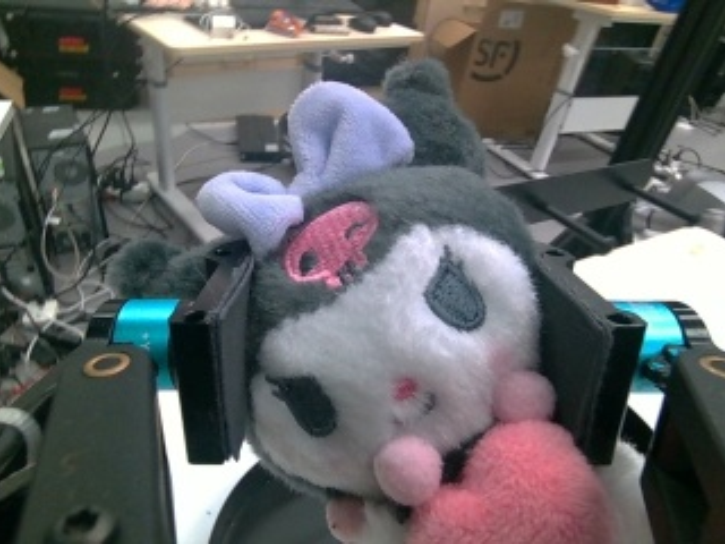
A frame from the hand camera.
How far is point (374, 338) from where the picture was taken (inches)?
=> Depth: 3.1 inches.
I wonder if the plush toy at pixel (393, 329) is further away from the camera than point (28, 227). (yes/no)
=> no
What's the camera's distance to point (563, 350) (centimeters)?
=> I'd say 8.1 centimeters.
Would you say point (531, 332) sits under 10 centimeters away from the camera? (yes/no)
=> yes
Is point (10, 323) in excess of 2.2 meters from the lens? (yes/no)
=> no
